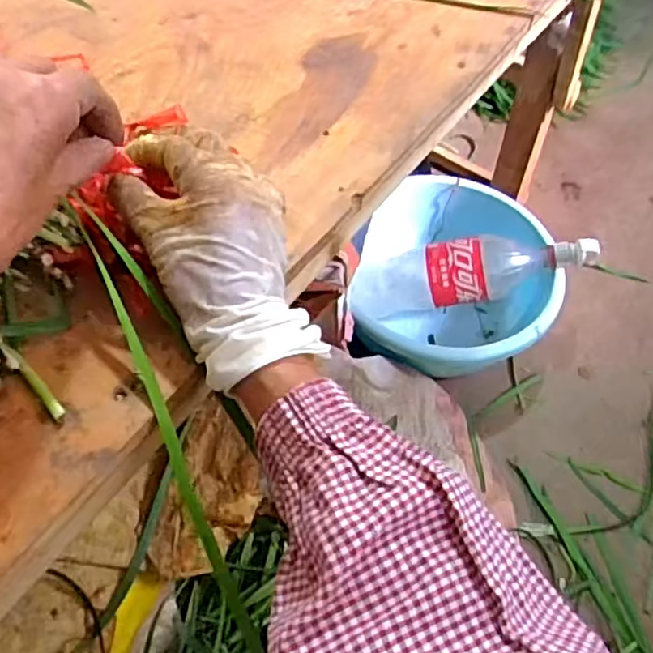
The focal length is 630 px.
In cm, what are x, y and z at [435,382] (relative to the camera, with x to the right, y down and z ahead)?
(14.4, 7.4, 83.1)

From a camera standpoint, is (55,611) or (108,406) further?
(55,611)

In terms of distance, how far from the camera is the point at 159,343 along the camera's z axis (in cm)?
33.6

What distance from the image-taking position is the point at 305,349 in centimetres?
30.6

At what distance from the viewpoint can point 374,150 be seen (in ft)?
1.386

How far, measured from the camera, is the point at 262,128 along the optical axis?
0.433 metres

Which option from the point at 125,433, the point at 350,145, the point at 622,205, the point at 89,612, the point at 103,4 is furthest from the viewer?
the point at 622,205

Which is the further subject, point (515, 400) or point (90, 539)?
point (515, 400)

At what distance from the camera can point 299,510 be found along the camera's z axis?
0.267 m

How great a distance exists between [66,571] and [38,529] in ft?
1.151

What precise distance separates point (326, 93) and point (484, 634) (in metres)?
0.363

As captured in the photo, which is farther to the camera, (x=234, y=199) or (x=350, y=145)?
(x=350, y=145)

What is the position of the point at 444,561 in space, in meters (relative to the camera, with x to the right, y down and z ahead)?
(0.048, 0.095, 0.254)

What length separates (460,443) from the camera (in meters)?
0.805

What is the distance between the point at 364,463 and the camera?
268 millimetres

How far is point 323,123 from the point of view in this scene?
0.437m

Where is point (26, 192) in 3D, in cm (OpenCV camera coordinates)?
(-11.0, -4.9, 23.0)

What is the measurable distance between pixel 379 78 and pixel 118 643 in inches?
21.78

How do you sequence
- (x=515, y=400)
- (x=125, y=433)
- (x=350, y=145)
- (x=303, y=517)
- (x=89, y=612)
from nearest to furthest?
(x=303, y=517) < (x=125, y=433) < (x=350, y=145) < (x=89, y=612) < (x=515, y=400)

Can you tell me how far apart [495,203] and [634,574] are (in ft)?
1.595

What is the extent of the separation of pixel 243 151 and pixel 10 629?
0.451 m

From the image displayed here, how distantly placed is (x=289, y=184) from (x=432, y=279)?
0.451 metres

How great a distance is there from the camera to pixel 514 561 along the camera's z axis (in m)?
0.278
